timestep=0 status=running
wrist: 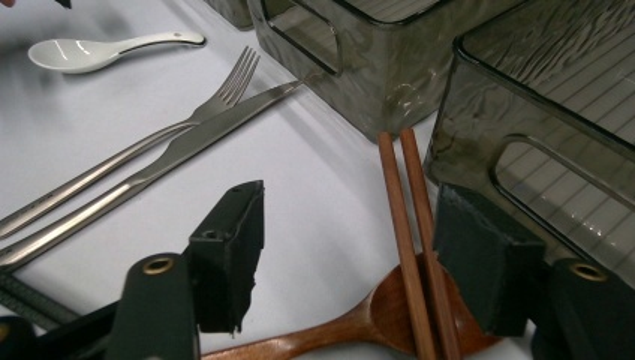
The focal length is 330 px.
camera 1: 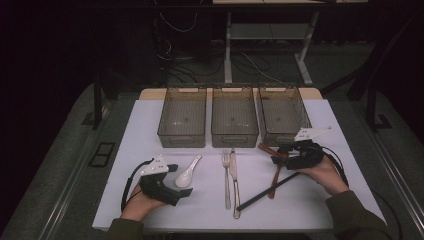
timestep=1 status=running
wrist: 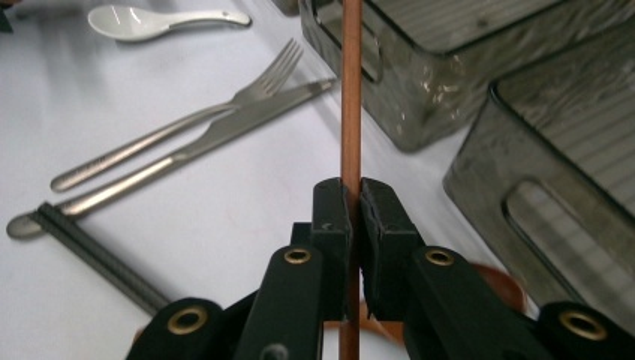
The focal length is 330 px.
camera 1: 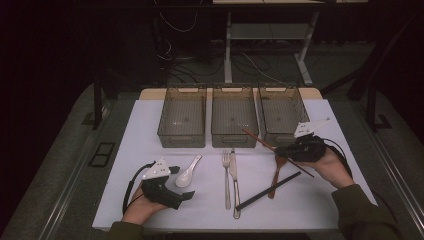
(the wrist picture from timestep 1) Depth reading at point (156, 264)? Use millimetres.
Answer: 183
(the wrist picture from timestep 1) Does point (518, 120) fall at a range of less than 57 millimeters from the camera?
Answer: no
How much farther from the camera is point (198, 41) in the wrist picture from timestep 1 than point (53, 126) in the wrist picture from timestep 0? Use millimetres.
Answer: 43
